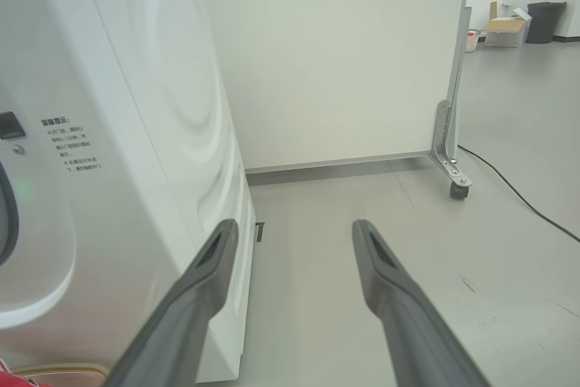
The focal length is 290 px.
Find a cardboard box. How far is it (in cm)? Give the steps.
Location: (505, 29)
Opposite edges: (487, 23), (527, 34)
Size in the image = √((527 − 487)² + (34 − 23)²) = 41 px
True size ≈ 29.6 cm
Distance = focal length × true size / size in the image = 290 × 29.6 / 41 = 209.4 cm
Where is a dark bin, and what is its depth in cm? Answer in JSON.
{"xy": [545, 11], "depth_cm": 198.3}
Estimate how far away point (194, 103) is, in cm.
37.6
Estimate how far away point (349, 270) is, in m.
0.603
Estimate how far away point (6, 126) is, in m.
0.212
